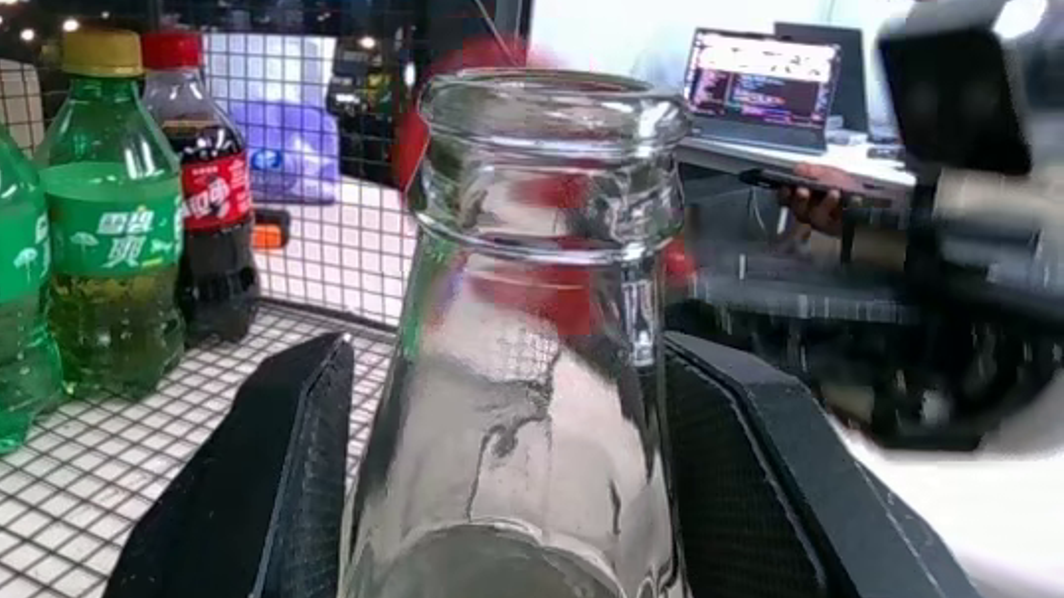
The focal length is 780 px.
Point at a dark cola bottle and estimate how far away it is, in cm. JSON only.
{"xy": [218, 284], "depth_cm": 40.7}
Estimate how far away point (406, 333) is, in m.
0.094
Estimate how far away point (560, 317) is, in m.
0.084
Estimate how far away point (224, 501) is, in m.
0.068
